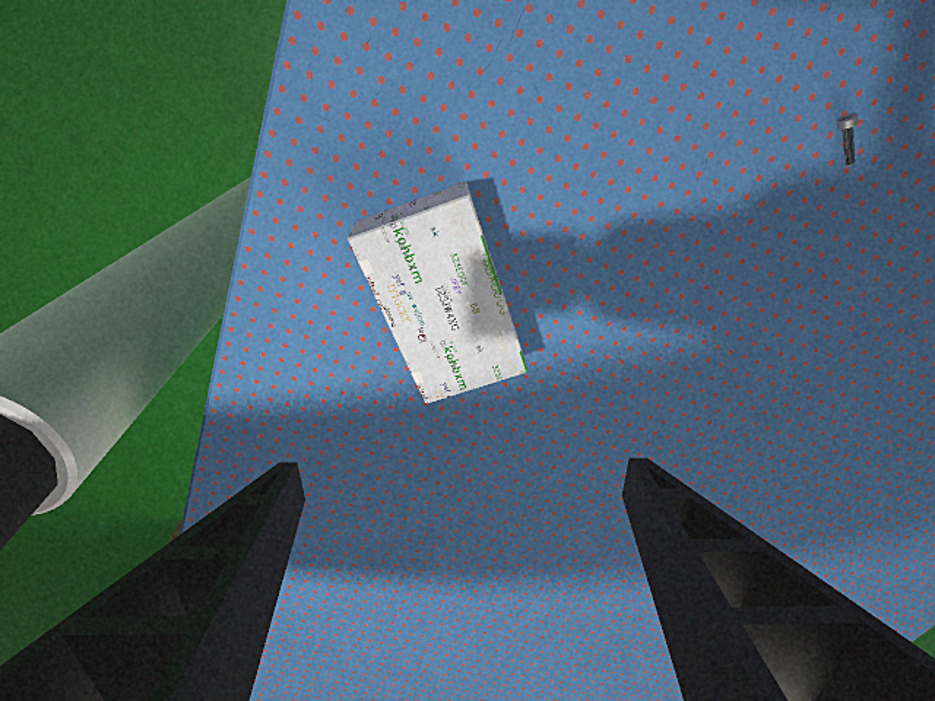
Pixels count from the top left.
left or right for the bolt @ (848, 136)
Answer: Right
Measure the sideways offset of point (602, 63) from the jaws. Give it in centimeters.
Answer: Right by 5.8 centimeters
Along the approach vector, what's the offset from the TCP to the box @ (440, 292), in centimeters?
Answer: 11.5 centimeters
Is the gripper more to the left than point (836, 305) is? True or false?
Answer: True
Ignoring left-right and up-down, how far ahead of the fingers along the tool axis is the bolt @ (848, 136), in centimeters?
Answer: 14.3 centimeters
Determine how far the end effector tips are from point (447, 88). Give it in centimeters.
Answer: 16.4 centimeters
